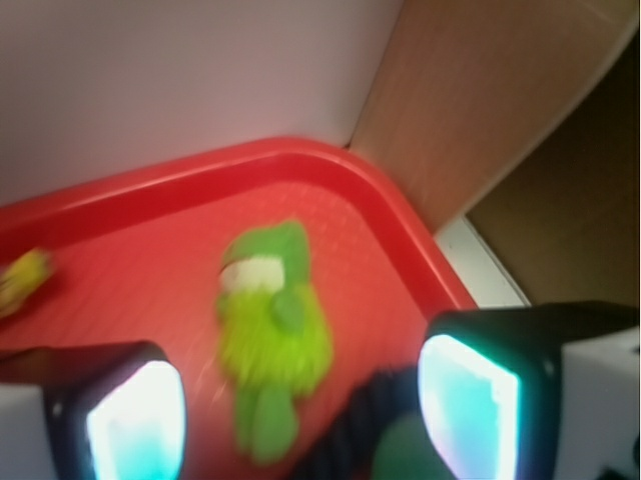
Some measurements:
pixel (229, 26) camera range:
4.5 inches
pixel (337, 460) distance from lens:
4.2 inches
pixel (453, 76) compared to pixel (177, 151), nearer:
pixel (453, 76)
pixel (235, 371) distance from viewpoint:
4.2 inches
